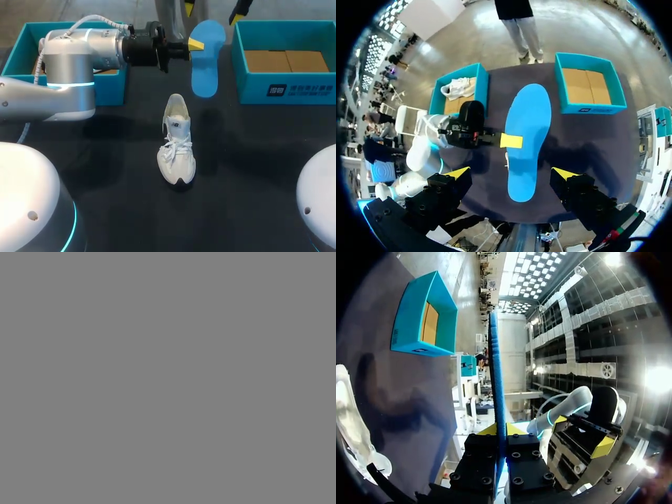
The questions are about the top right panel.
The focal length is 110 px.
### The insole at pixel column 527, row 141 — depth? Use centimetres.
20.7cm

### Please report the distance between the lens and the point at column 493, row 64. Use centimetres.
160.4cm

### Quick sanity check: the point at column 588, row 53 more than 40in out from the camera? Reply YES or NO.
YES

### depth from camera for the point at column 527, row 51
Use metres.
1.453m

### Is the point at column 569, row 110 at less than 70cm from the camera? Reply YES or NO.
YES

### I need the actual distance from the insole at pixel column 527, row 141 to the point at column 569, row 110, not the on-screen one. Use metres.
0.385m

